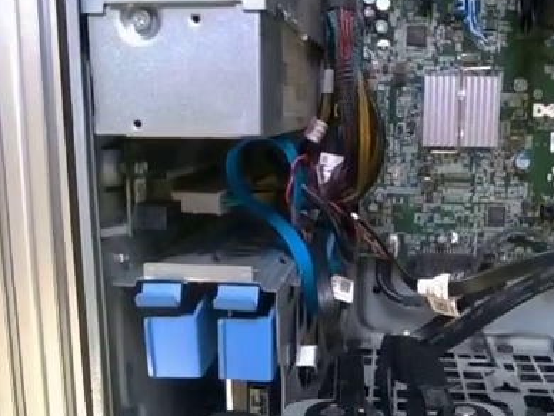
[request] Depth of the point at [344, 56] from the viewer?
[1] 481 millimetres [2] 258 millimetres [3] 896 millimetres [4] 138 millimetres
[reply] [2]
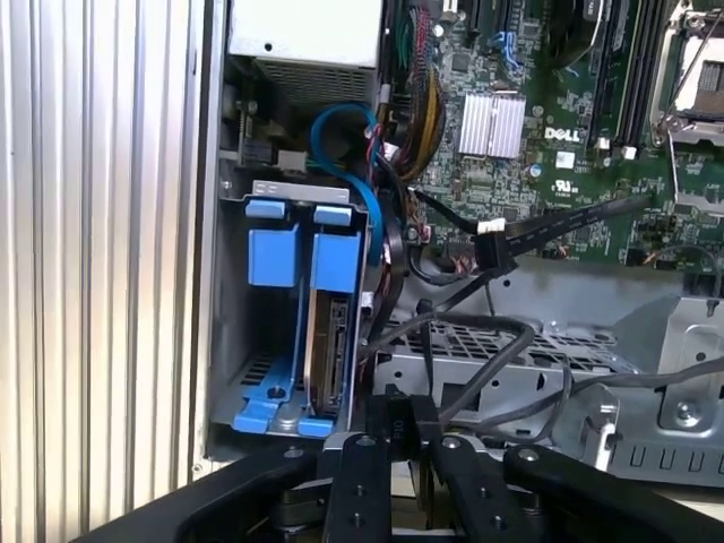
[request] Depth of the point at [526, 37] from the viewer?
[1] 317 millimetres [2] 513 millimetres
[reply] [1]
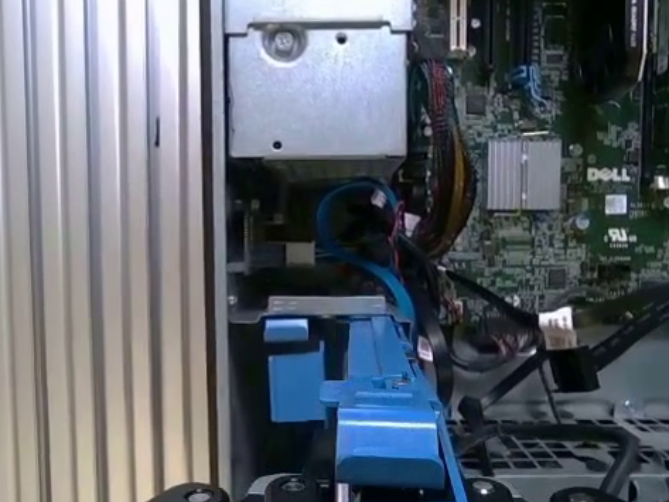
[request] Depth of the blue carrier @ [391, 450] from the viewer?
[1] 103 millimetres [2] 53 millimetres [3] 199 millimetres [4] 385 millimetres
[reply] [1]
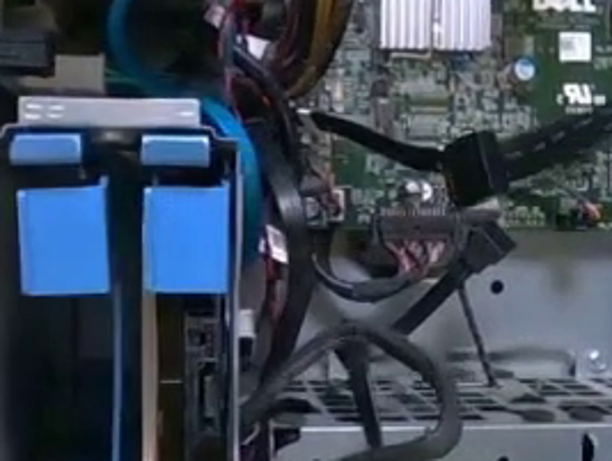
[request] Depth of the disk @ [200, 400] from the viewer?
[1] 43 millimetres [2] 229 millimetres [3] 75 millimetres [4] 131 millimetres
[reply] [2]
